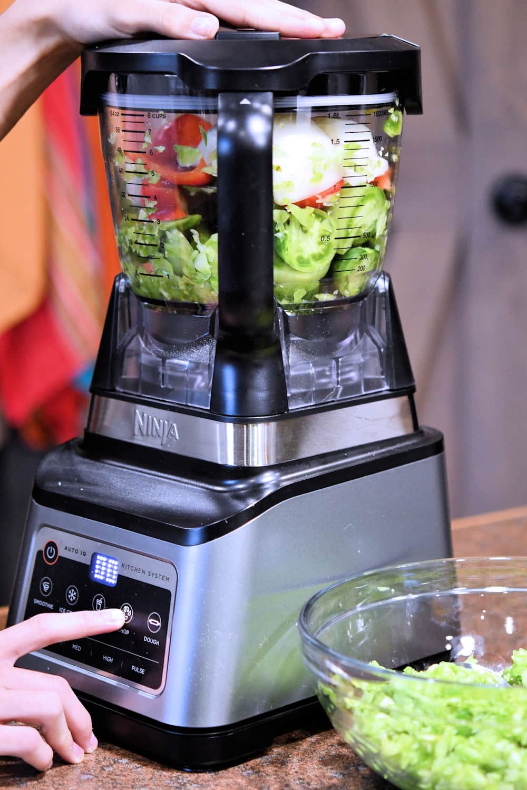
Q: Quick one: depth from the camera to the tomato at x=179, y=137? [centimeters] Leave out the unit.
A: 87.8
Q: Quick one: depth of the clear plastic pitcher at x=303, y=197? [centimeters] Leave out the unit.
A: 87.4
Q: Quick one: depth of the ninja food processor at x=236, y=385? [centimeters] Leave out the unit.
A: 87.7
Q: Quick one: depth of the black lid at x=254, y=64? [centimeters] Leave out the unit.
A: 82.1
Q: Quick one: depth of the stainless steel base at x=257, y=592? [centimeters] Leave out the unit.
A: 85.4
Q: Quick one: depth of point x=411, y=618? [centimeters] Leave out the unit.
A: 91.3
